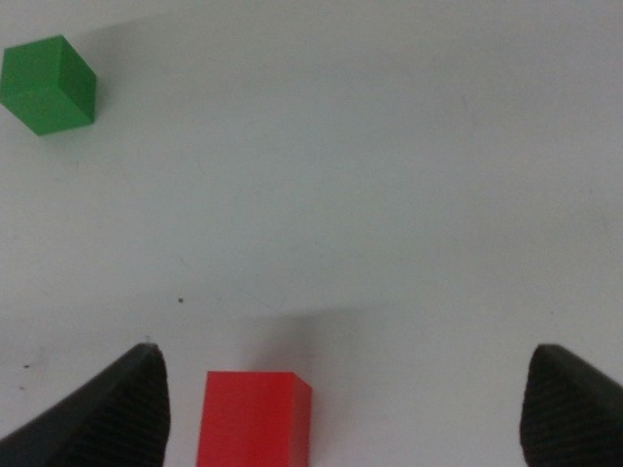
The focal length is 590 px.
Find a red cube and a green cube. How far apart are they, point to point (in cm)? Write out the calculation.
Red cube: at (256, 402), depth ≈ 30.2 cm
Green cube: at (48, 78), depth ≈ 43.6 cm
Gap across the image ≈ 26.1 cm
Depth gap = 43.6 - 30.2 = 13.4 cm
Total distance = √(gap across the image² + depth gap²) = √(26.1² + 13.4²) = 29.3 cm
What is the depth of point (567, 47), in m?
0.417
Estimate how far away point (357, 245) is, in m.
0.385
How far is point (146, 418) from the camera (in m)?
0.105
